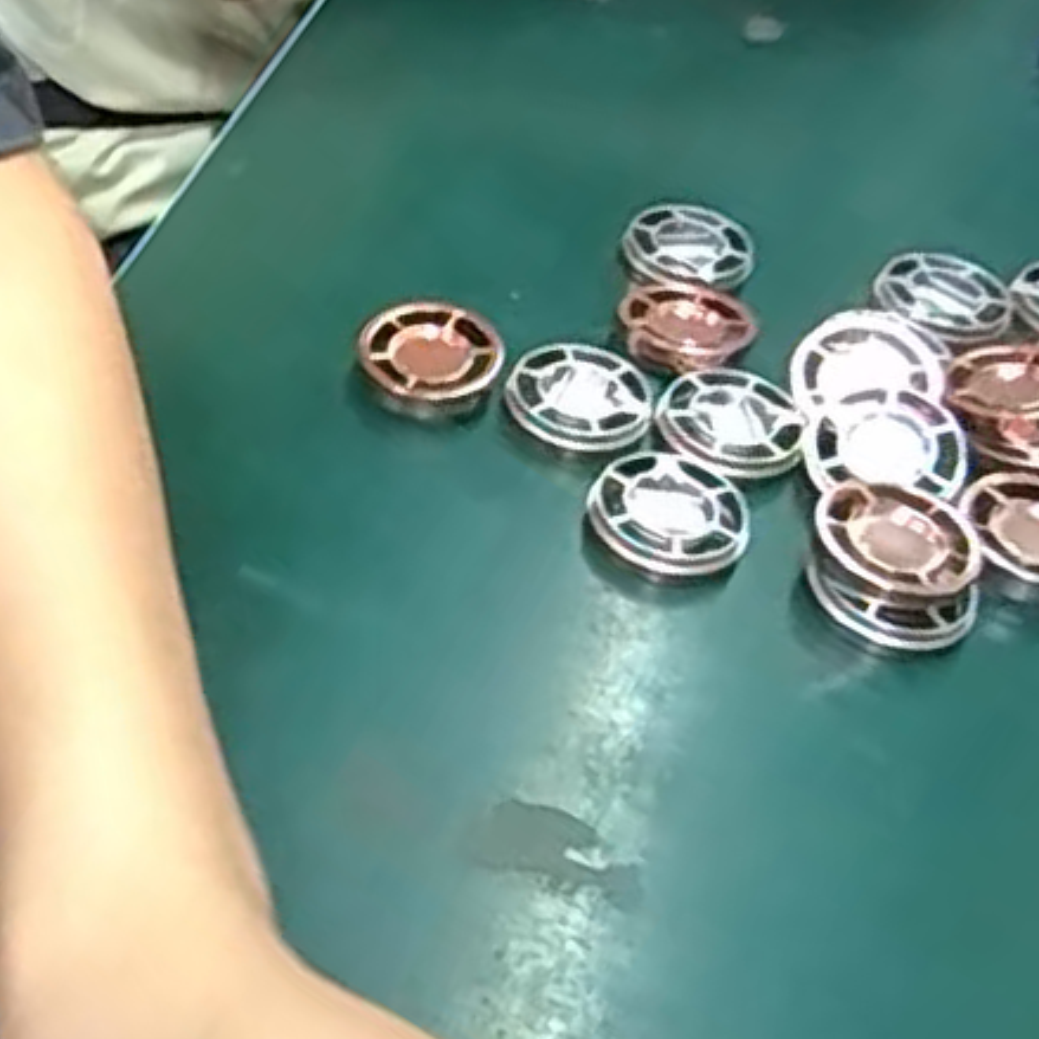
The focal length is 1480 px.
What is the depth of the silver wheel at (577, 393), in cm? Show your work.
Endpoints: (501, 400), (654, 400)
True size ≈ 4.2 cm
Size in the image = 654 - 501 = 153 px
Distance = focal length * true size / size in the image = 1480 * 4.2 / 153 = 40.6 cm
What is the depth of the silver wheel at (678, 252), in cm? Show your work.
Endpoints: (620, 237), (754, 253)
True size ≈ 4.3 cm
Size in the image = sqrt((754 - 620)^2 + (253 - 237)^2) = 135 px
Distance = focal length * true size / size in the image = 1480 * 4.3 / 135 = 47.1 cm
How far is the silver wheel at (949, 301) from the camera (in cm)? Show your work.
Endpoints: (886, 261), (1007, 332)
True size ≈ 4.3 cm
Size in the image = sqrt((1007 - 886)^2 + (332 - 261)^2) = 140 px
Distance = focal length * true size / size in the image = 1480 * 4.3 / 140 = 45.5 cm
